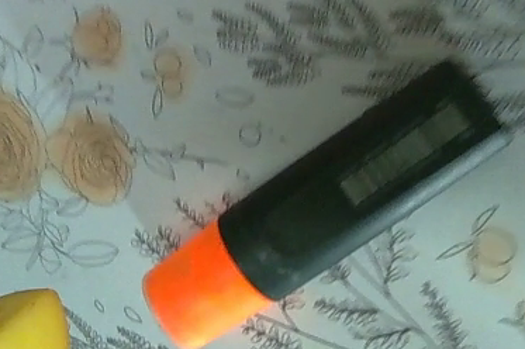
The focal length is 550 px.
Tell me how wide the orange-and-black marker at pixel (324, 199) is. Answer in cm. 2.6 centimetres
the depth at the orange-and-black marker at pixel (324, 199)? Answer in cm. 13.3 centimetres
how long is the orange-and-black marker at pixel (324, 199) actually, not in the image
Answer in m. 0.103 metres
